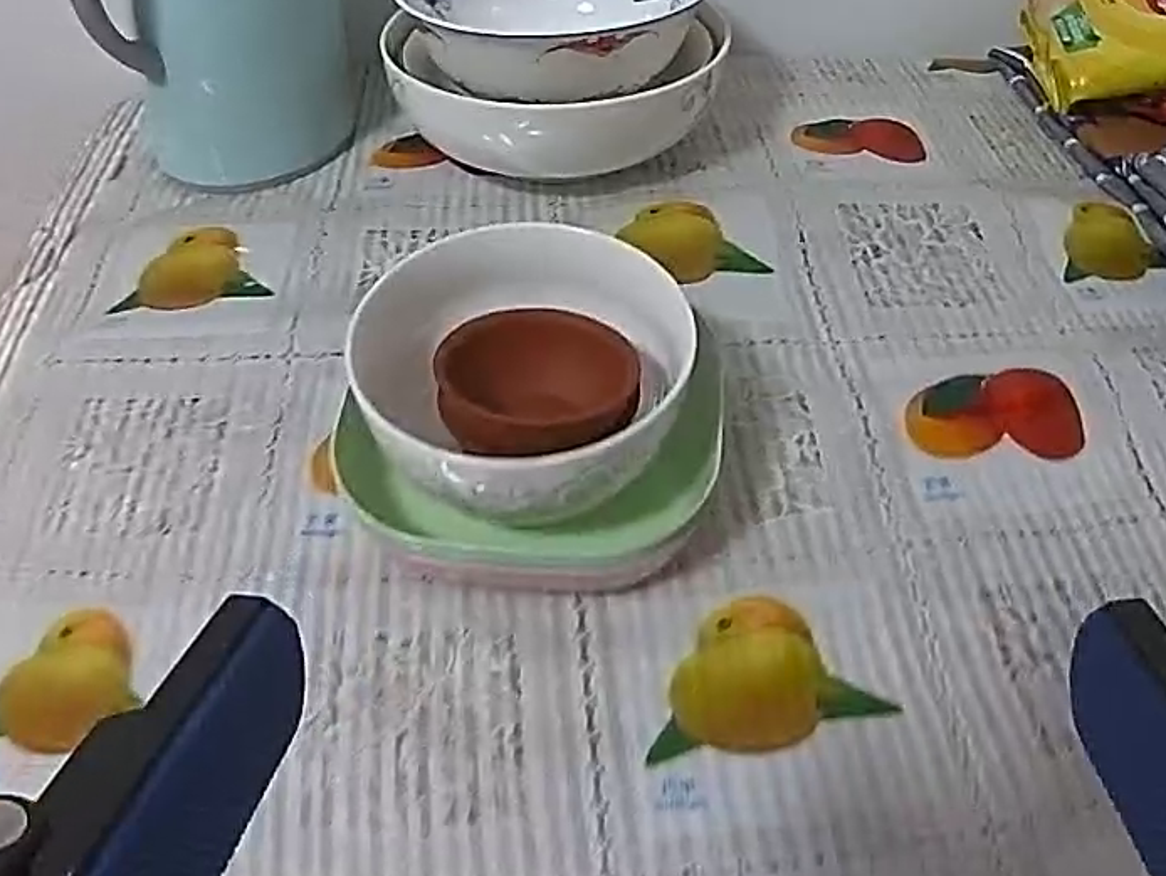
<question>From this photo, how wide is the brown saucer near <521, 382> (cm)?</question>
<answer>Approximately 7.0 centimetres</answer>
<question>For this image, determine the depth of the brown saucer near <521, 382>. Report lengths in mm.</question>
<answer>Approximately 361 millimetres</answer>
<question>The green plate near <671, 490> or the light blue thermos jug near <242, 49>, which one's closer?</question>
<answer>The green plate</answer>
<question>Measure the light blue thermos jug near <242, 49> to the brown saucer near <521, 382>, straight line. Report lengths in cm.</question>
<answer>Approximately 27.8 centimetres</answer>
